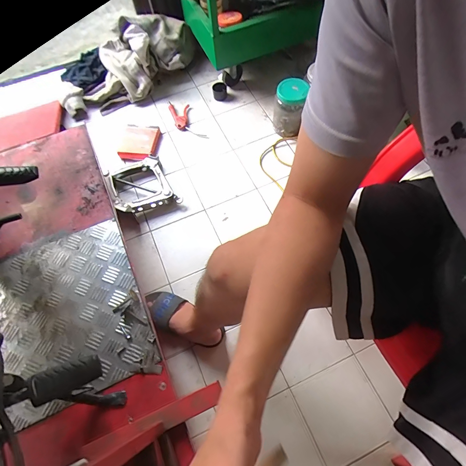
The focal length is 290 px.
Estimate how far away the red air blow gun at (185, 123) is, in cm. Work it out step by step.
Opposite edges: (169, 102), (208, 138)
Physical size: about 21.4 cm
Size in pixels = sqrt((208 - 169)^2 + (138 - 102)^2) = 53 px
Depth = focal length * physical size / size in pixels = 290 * 21.4 / 53 = 117.1 cm
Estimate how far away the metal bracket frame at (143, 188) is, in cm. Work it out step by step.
Opposite edges: (111, 198), (167, 179)
Physical size: about 21.0 cm
Size in pixels = sqrt((167 - 111)^2 + (198 - 179)^2) = 59 px
Depth = focal length * physical size / size in pixels = 290 * 21.0 / 59 = 103.2 cm
